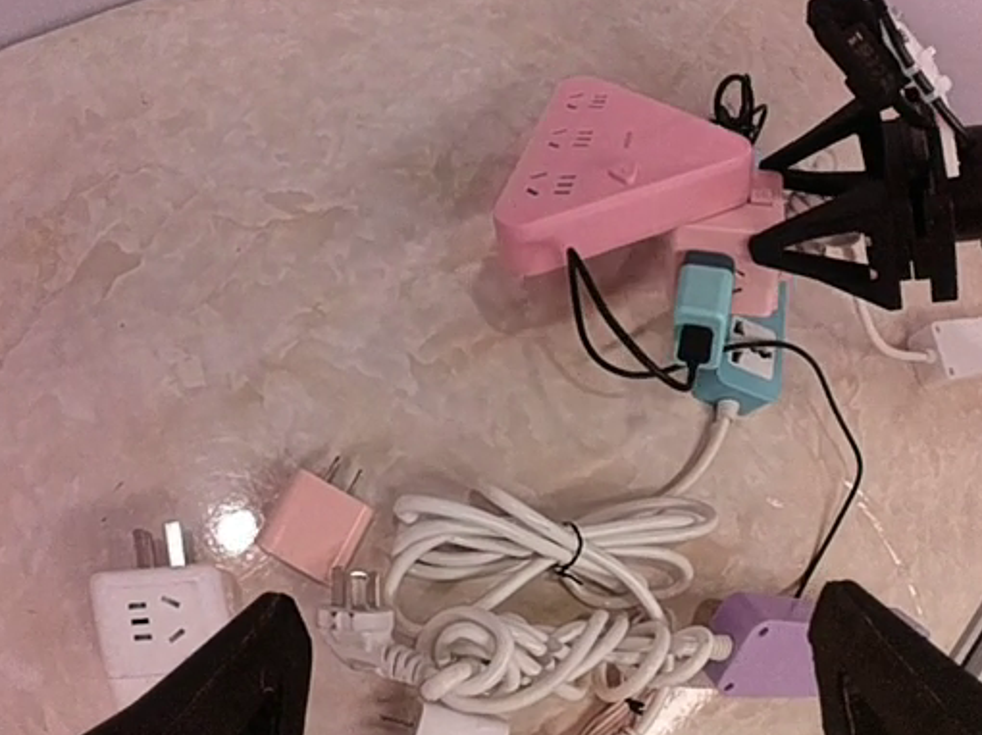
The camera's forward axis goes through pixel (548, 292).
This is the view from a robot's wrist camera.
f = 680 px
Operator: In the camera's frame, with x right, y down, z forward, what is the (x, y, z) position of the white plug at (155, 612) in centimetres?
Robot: (-15.2, 12.4, 21.2)
